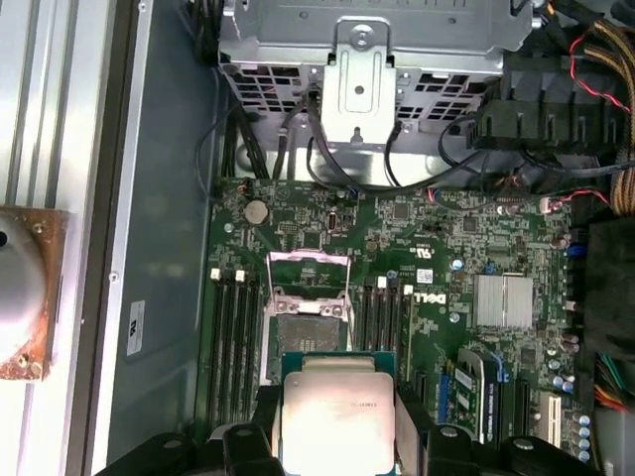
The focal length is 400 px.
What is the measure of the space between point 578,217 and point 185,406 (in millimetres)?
356

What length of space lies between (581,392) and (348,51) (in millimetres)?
313

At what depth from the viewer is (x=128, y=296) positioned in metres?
0.21

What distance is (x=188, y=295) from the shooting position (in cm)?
30.5

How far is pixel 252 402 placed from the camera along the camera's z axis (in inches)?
12.88

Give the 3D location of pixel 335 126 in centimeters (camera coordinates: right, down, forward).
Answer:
(1.3, -7.6, 25.9)

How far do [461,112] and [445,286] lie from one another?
0.14 metres

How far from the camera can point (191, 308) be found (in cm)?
31.5

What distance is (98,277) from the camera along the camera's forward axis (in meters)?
0.19

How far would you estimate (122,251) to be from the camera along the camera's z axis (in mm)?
189

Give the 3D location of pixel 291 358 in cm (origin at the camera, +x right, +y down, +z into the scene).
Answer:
(-0.9, 4.6, 15.4)

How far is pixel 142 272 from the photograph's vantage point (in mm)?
229

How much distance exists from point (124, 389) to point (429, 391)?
229mm

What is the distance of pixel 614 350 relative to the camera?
266 mm

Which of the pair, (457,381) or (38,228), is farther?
(38,228)

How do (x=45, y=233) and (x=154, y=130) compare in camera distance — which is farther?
(x=45, y=233)

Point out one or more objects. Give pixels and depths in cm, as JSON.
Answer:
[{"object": "cpu cover", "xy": [309, 265], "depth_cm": 33.4}, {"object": "dark green motherboard", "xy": [428, 238], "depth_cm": 33.2}]

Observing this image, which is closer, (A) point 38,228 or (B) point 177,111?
(B) point 177,111
